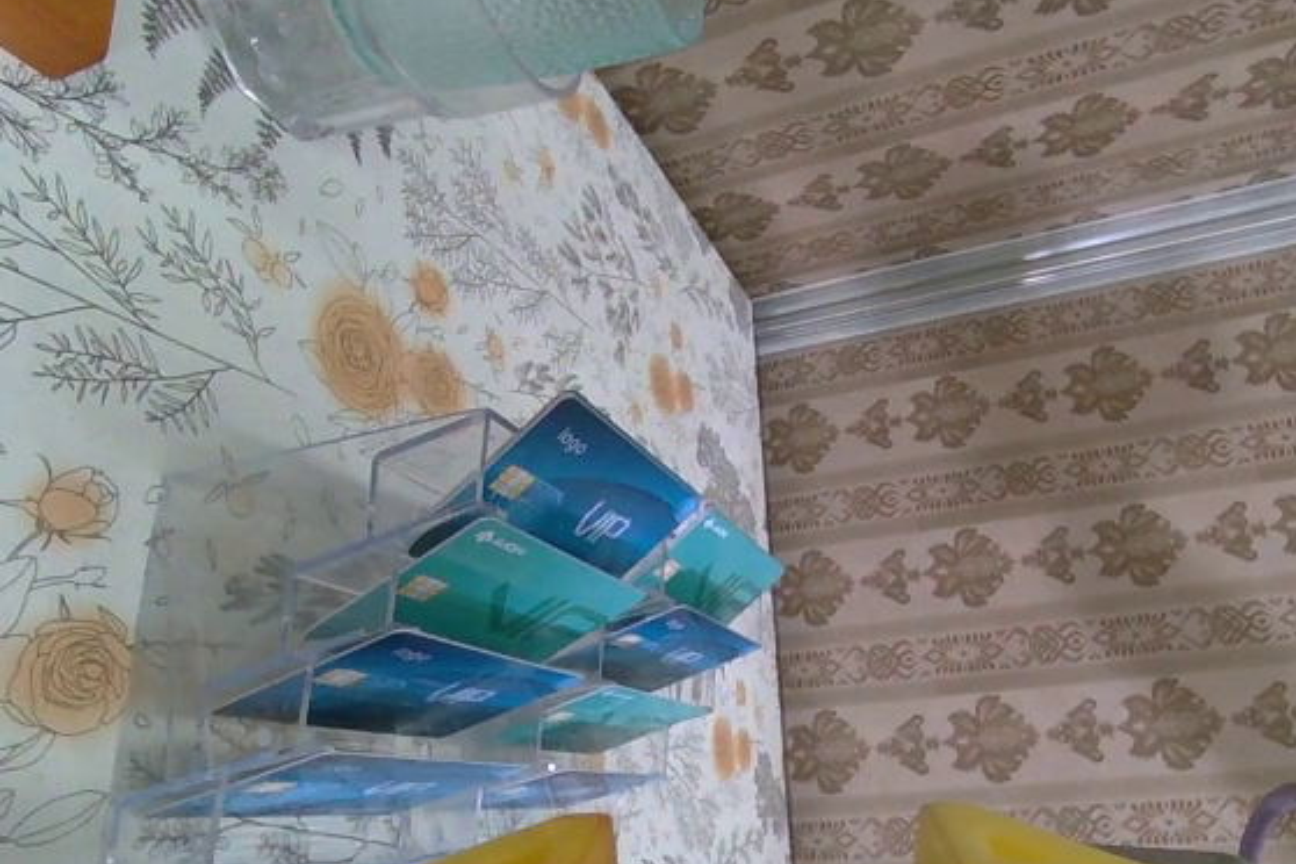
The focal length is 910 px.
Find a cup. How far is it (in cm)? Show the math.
Pixel: (444, 33)
Opposite edges: (224, 49), (674, 49)
Size in the image = 674 − 224 = 450 px
Real size ≈ 13.6 cm
Depth = focal length × real size ÷ size in the image = 910 × 13.6 ÷ 450 = 27.5 cm
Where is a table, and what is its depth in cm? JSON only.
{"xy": [140, 407], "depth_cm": 22.8}
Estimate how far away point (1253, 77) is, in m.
0.616
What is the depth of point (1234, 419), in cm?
72.4
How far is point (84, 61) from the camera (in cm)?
21.5
